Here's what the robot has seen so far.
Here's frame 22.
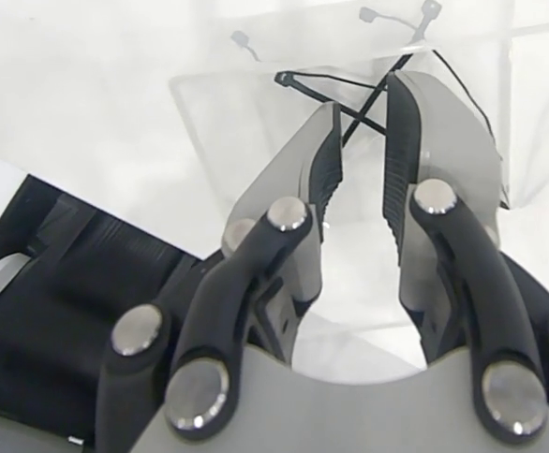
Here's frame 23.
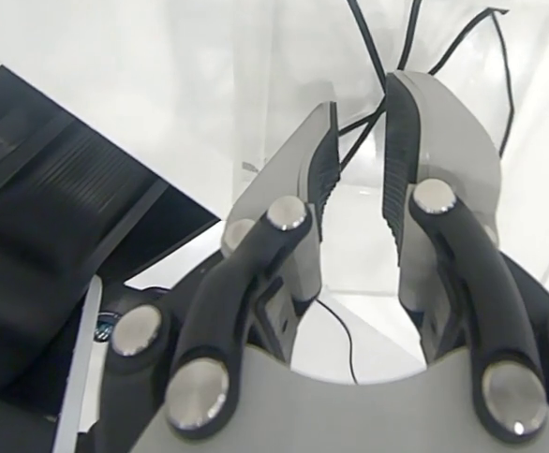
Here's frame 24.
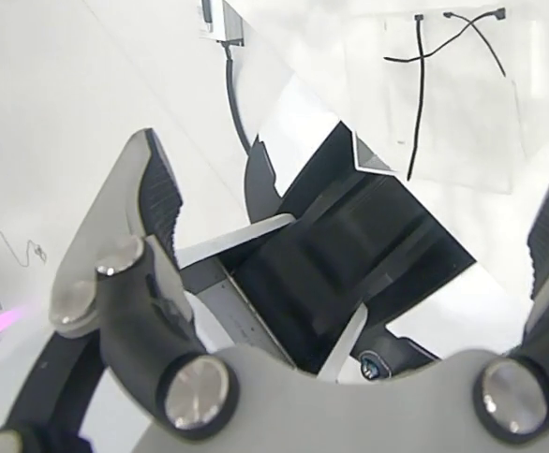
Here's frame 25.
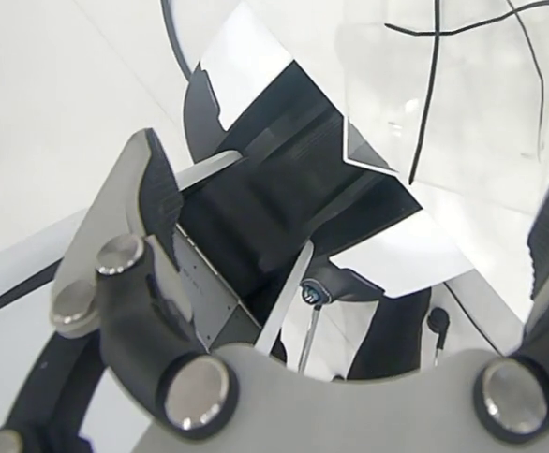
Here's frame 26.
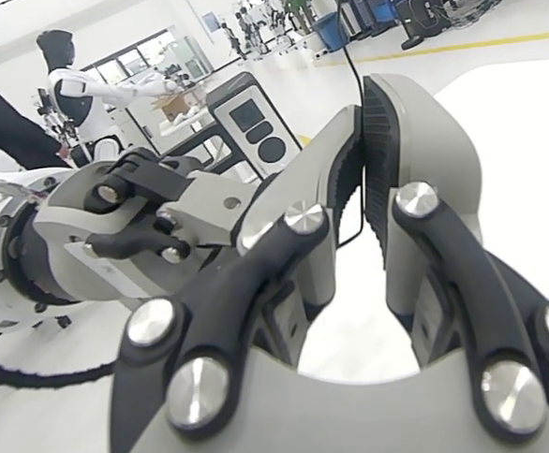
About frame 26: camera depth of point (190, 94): 275 cm
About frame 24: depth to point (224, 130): 149 cm
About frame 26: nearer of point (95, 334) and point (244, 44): point (95, 334)
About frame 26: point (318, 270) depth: 9 cm
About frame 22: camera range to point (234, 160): 16 cm
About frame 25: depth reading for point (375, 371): 94 cm
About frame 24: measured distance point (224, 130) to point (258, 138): 65 cm
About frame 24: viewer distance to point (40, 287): 357 cm
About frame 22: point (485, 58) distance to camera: 12 cm
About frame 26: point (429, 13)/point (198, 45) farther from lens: point (198, 45)
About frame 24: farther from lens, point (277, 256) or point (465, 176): point (277, 256)
